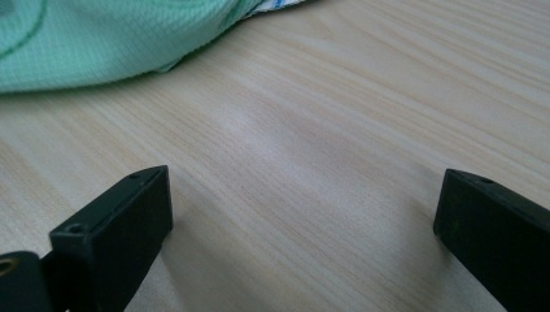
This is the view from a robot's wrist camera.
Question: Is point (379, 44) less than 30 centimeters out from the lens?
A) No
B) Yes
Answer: B

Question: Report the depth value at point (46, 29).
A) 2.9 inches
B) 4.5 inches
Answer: B

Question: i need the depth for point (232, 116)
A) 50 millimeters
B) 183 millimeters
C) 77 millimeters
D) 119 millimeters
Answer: D

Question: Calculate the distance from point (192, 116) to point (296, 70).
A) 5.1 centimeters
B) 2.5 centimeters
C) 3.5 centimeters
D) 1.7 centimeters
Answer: A

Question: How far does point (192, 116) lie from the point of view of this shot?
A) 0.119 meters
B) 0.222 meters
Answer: A

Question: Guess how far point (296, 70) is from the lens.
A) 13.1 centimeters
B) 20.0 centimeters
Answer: A

